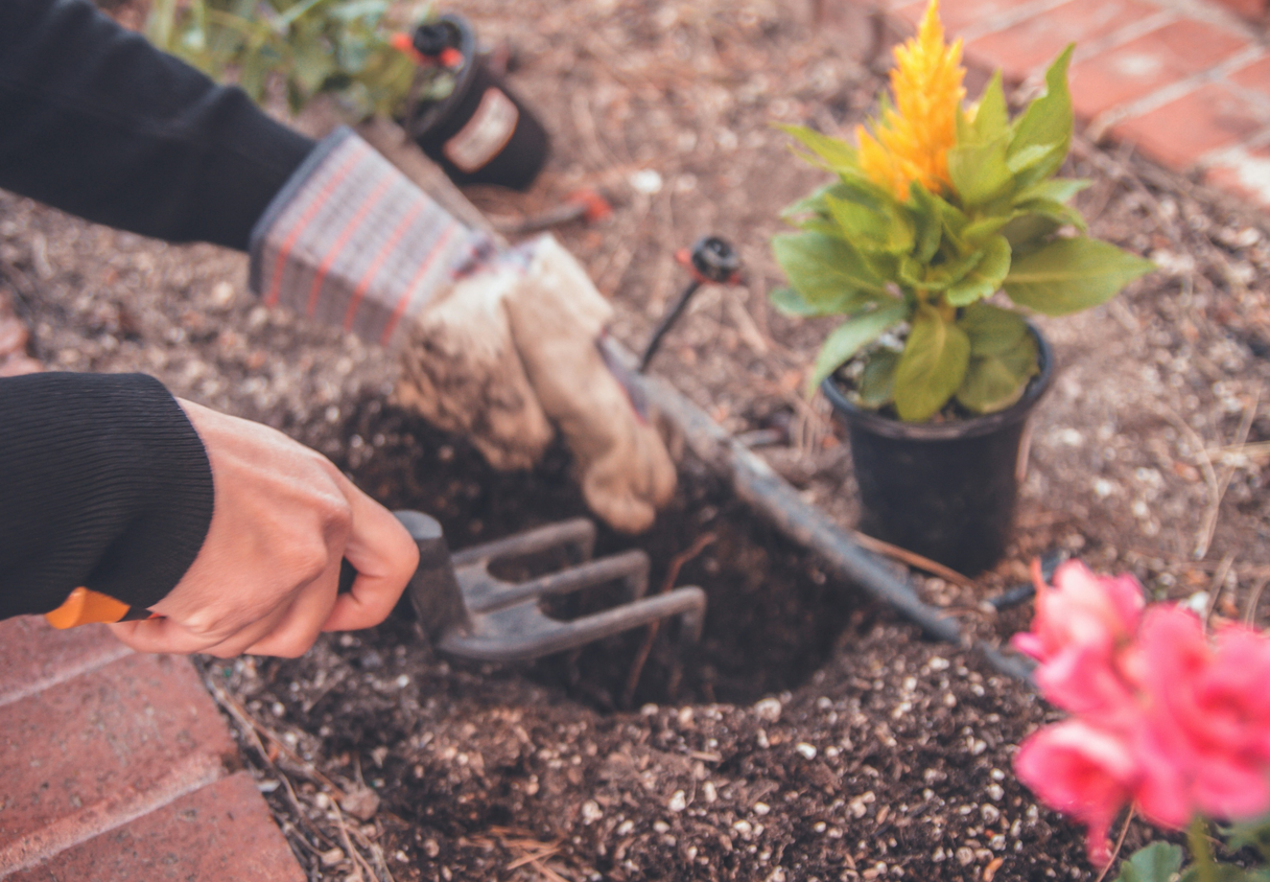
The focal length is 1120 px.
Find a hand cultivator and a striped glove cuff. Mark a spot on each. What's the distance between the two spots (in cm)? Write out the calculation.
Hand cultivator: pixel (488, 598), depth ≈ 49.0 cm
Striped glove cuff: pixel (357, 242), depth ≈ 50.8 cm
Gap in the image plane ≈ 17.0 cm
Depth gap = 50.8 − 49.0 = 1.8 cm
Distance = √(gap in the image plane² + depth gap²) = √(17.0² + 1.8²) = 17.1 cm
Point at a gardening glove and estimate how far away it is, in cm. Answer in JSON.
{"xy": [464, 323], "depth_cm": 51.1}
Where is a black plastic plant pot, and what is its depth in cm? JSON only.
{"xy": [941, 476], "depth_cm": 50.6}
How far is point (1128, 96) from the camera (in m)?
0.756
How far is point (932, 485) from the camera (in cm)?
51.3
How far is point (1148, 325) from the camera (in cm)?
67.6
